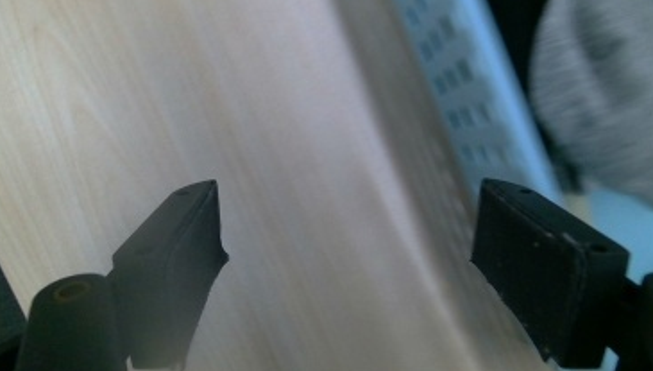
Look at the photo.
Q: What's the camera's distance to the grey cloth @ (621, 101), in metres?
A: About 0.172 m from the camera.
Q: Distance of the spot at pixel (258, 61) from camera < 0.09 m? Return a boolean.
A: False
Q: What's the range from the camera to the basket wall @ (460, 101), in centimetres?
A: 15.2 cm or so.
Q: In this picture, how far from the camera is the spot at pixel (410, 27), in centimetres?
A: 17.0 cm or so.
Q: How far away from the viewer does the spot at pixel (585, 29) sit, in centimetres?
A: Looks like 16.8 cm.
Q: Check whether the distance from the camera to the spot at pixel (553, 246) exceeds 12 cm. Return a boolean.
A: False
